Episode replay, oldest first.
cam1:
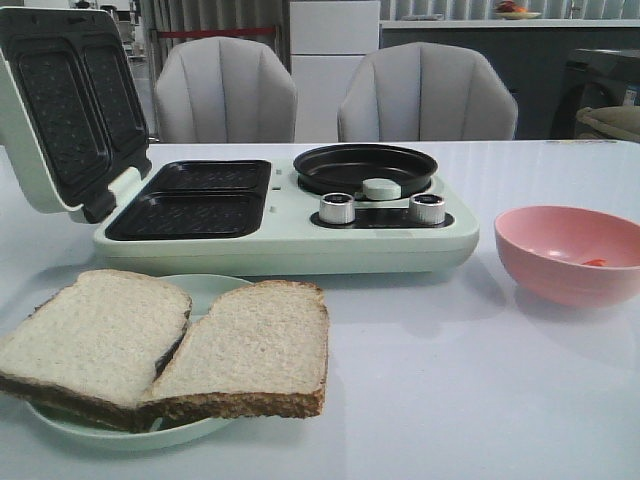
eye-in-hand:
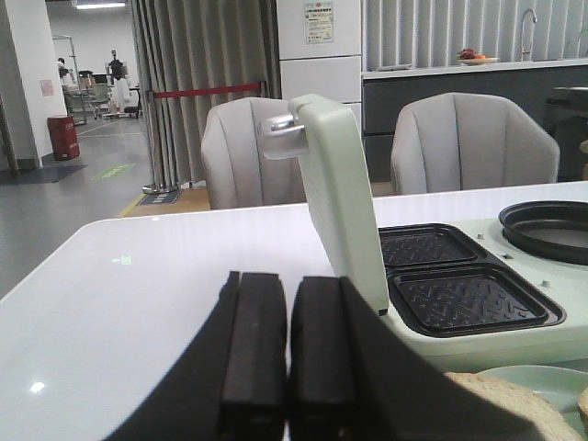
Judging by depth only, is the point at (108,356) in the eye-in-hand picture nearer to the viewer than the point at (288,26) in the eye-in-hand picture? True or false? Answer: True
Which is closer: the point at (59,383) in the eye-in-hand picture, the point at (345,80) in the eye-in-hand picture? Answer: The point at (59,383) in the eye-in-hand picture
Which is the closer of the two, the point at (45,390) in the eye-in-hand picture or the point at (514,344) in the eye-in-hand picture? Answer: The point at (514,344) in the eye-in-hand picture
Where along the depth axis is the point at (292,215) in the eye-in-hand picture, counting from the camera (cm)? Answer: 85.9 centimetres
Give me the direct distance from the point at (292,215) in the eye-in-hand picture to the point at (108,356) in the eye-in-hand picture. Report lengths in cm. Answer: 45.5 centimetres
